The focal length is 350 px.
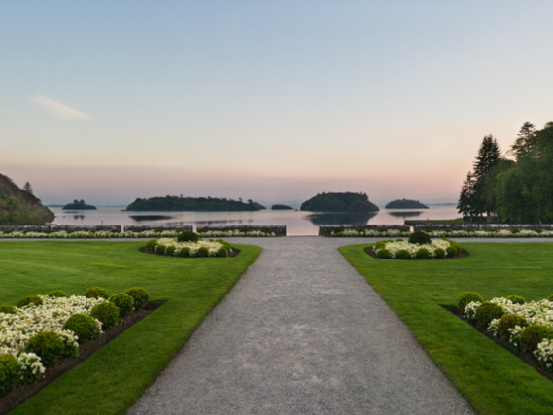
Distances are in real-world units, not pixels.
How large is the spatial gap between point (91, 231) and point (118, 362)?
27.9m

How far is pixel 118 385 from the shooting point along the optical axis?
5572mm

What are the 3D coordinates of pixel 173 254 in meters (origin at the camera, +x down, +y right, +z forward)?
(2.59, -5.61, 19.31)

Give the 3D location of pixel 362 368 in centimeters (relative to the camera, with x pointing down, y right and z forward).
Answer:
(287, 153, 602)

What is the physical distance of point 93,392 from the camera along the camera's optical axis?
17.7ft

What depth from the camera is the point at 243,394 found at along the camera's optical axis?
5241mm

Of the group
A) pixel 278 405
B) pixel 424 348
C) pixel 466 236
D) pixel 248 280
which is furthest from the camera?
pixel 466 236

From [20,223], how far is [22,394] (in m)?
81.5

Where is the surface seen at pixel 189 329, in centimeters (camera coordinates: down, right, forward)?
(281, -198, 797)

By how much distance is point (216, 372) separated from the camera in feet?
19.6

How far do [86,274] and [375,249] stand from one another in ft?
45.1

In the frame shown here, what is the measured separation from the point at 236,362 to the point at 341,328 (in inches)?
110

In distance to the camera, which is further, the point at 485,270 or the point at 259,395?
the point at 485,270

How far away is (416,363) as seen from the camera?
6.22 meters

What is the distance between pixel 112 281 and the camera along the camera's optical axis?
41.8ft

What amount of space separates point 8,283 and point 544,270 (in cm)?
2076

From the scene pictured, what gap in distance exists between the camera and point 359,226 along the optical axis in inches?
1170

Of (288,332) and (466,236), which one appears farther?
(466,236)

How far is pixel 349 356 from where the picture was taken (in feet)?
21.4

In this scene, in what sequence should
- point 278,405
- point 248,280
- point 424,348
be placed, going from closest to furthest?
point 278,405 < point 424,348 < point 248,280

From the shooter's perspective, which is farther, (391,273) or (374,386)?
(391,273)

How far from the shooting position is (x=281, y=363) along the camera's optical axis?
6.28 m

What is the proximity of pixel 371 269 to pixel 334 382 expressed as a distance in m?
9.59
